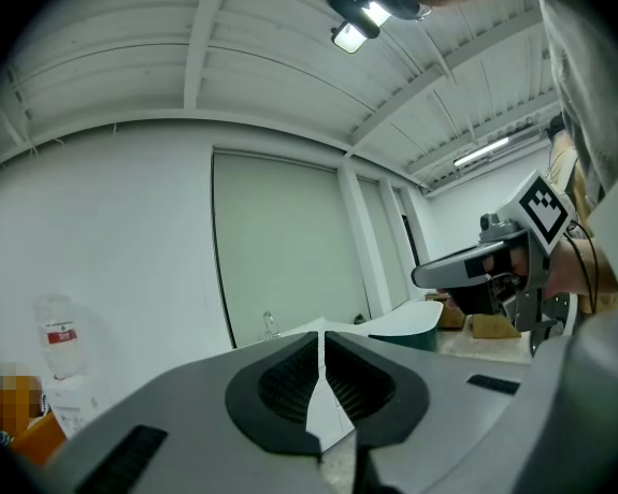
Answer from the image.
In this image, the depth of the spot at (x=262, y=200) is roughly 1.56 meters.
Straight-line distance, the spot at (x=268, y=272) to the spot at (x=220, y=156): 1.26 meters.
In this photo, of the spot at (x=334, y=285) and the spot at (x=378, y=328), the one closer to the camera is the spot at (x=378, y=328).
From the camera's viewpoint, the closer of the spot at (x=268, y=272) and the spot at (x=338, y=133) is the spot at (x=268, y=272).
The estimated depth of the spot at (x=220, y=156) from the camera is 1.44 meters.
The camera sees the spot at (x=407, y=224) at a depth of 3.33 meters.
